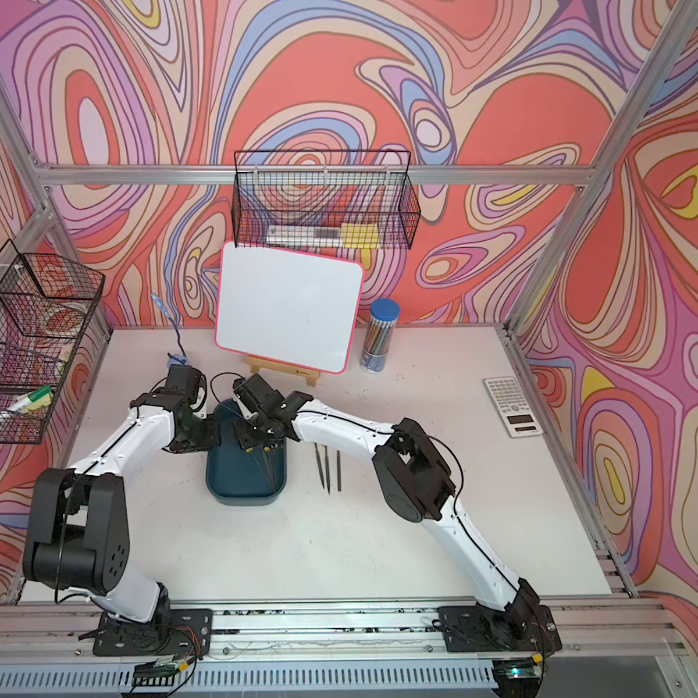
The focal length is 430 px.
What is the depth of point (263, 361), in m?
1.082
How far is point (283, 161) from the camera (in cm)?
91.6
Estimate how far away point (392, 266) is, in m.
1.122
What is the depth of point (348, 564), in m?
0.825
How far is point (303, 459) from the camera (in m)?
0.958
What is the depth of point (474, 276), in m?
1.144
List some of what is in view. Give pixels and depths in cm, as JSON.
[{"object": "white board with pink frame", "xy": [307, 316], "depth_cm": 102.0}, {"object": "yellow box in basket", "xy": [352, 239], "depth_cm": 84.4}]
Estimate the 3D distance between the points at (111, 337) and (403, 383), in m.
0.827
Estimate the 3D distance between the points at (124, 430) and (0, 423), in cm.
31.0
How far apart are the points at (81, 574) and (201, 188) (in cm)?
80.3
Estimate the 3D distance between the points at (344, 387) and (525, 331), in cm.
56.8
